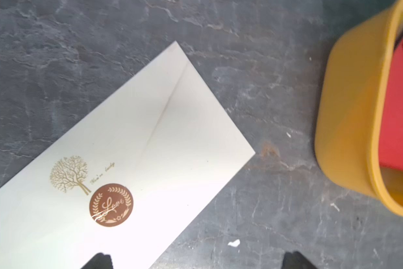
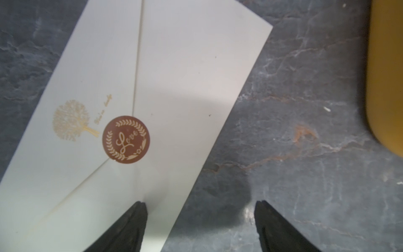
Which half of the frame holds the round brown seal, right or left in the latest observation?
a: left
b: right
a
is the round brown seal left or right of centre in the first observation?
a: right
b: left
b
